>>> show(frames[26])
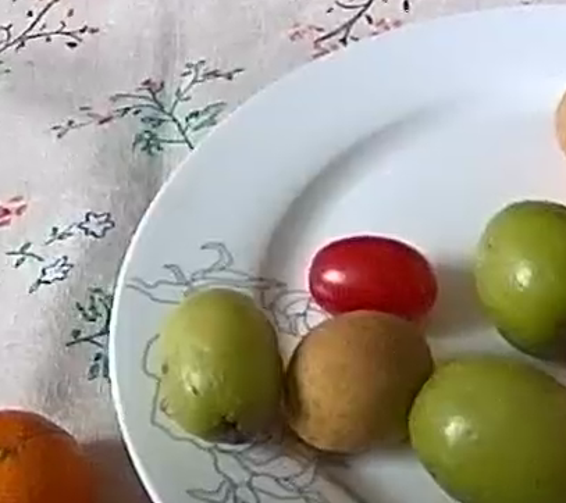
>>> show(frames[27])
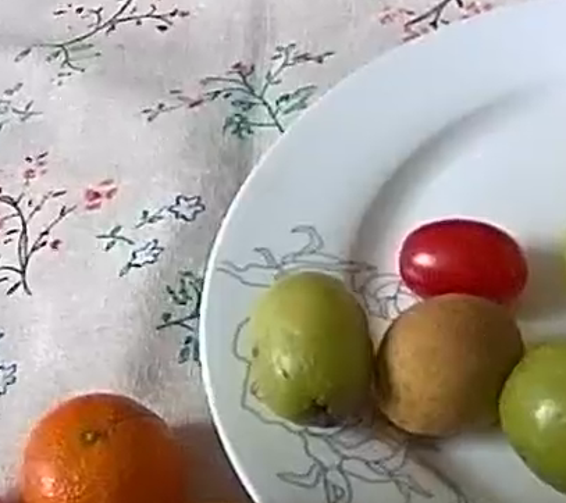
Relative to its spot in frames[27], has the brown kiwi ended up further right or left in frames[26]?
left
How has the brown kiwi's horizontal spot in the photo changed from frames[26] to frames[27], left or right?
right
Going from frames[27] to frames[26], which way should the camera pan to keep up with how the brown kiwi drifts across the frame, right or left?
left
